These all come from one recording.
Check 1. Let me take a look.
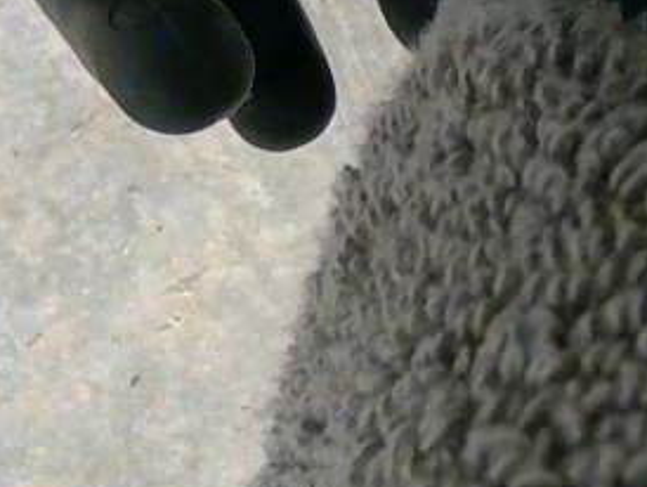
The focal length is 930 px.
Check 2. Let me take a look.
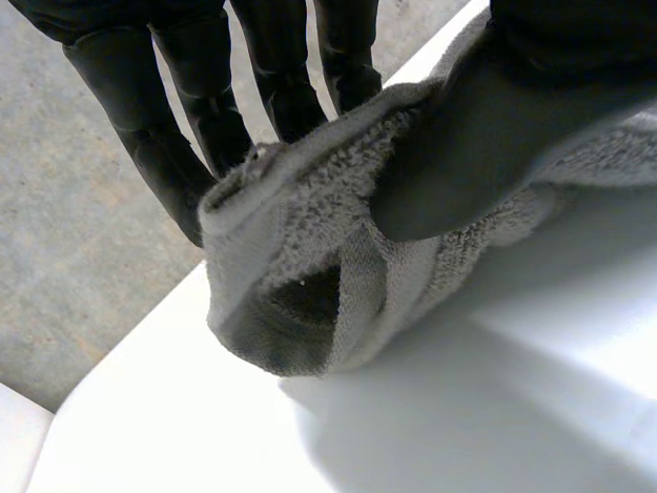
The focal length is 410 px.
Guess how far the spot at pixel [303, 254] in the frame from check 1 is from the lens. roughly 25.0 inches
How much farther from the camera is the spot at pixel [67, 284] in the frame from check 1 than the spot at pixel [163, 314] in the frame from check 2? 3.4 inches
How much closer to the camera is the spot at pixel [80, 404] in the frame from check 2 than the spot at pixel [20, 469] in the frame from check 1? 5.2 inches
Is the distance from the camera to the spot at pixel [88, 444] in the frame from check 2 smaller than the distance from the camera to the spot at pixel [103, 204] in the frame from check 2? yes
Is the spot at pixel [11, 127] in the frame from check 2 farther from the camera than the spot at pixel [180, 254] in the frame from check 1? no
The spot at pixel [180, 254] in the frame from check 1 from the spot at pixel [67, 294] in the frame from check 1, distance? roughly 2.8 inches
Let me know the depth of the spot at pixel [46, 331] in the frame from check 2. roughly 20.7 inches
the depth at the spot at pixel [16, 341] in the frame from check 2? roughly 20.3 inches
